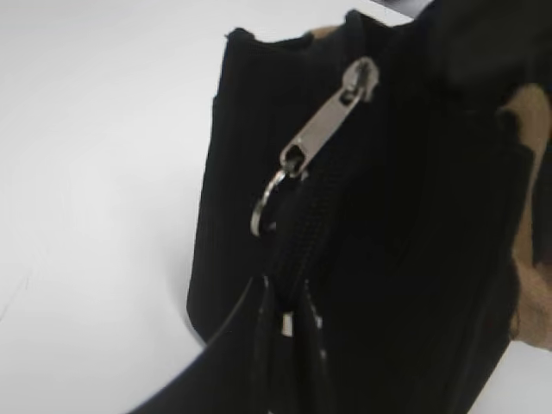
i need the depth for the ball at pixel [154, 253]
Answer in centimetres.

not in this picture

